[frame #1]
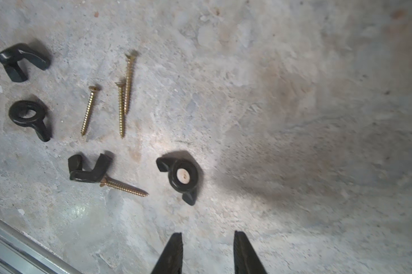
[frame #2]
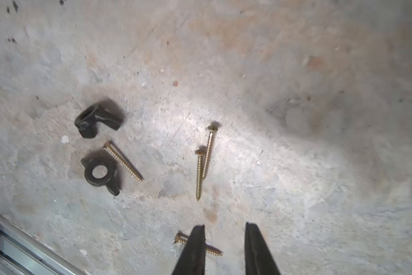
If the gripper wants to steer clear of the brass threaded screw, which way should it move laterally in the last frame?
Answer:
right
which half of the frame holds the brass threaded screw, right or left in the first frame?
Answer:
left
